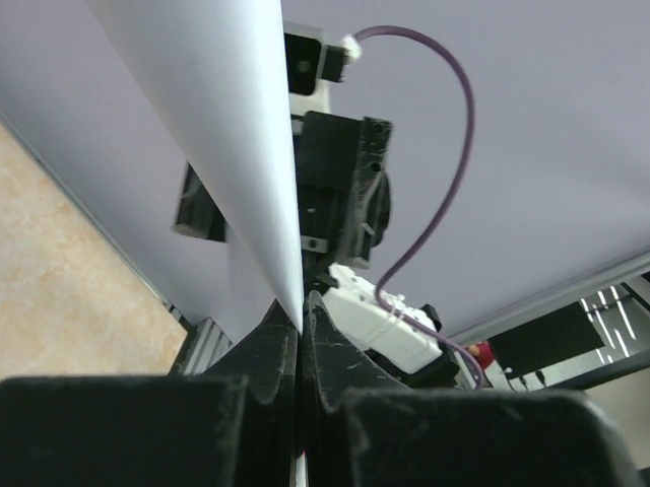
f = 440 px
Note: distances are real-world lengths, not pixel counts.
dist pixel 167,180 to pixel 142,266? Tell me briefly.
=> approx 0.192 meters
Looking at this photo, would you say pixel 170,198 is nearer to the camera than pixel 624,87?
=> No
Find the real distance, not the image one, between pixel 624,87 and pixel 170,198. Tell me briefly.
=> Estimated: 0.773 meters.
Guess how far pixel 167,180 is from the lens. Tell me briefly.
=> I'd say 0.792 meters.
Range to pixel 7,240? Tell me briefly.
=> 0.584 meters, roughly.
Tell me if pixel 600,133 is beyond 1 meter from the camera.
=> No
